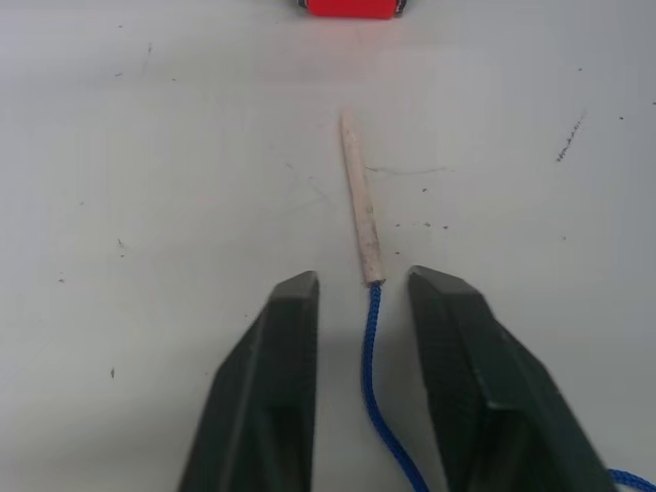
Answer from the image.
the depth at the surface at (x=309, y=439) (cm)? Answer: 6.7
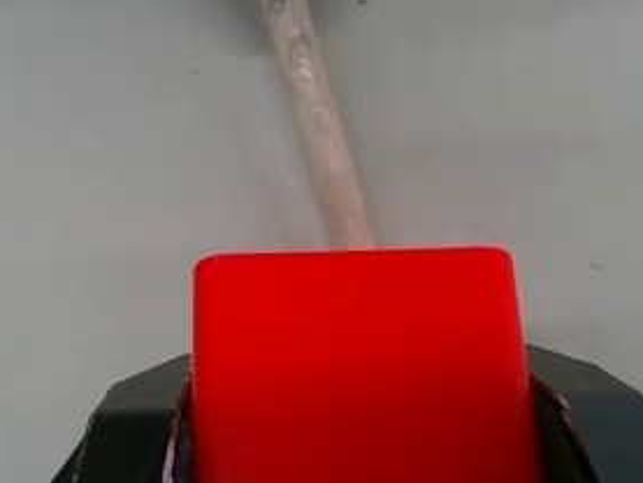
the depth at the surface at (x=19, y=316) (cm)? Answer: 10.3
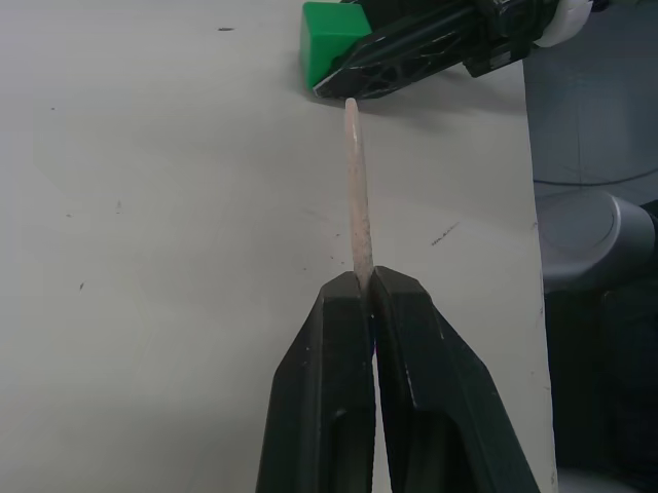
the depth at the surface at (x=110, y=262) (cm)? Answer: 14.5
